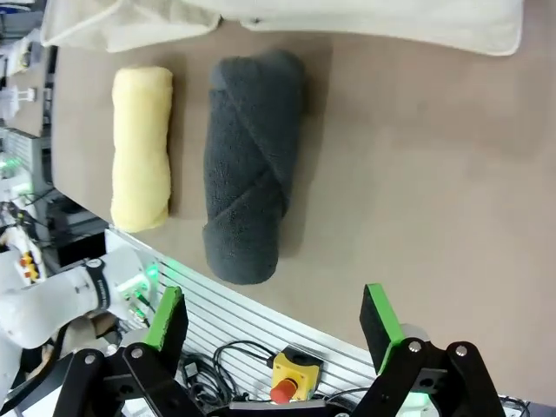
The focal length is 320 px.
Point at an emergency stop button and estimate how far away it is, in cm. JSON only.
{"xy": [289, 383], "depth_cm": 49.5}
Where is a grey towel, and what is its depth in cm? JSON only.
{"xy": [250, 164], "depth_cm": 26.5}
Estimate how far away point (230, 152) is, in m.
0.263
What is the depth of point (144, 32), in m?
0.342
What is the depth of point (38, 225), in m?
1.363
